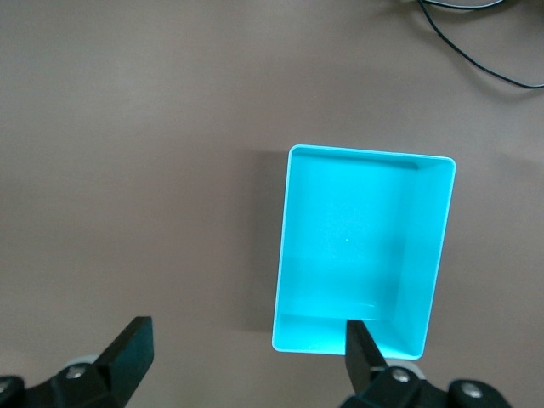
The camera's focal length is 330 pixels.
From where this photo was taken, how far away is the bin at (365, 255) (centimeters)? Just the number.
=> 59.4
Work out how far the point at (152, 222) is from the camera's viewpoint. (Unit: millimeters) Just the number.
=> 580
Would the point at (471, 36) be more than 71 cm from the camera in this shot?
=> Nope.
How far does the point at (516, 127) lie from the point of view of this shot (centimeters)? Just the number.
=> 56.1
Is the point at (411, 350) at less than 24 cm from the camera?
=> Nope.
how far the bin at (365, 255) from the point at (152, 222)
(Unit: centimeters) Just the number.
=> 38.6
